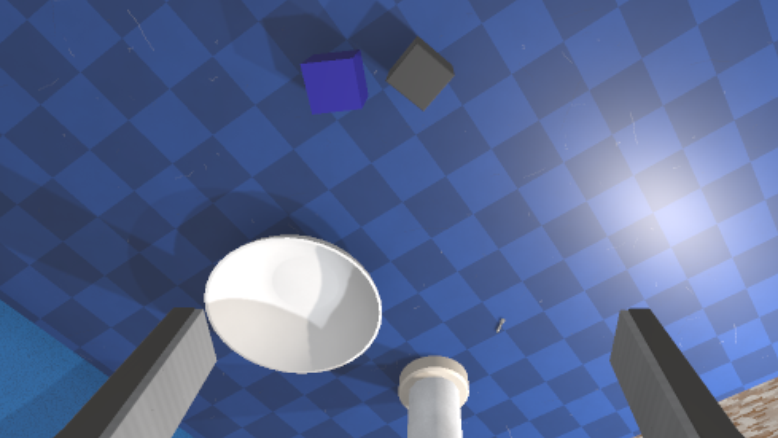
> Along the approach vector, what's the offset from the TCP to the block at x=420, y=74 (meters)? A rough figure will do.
0.28 meters.
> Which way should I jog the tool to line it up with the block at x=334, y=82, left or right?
Left.
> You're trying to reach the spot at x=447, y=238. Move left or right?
Right.
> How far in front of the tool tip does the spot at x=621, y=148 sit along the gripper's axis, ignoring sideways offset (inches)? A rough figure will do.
13 inches.
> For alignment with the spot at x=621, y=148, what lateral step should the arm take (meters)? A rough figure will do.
Right: 0.19 meters.
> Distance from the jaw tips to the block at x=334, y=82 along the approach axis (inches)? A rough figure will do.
11 inches.
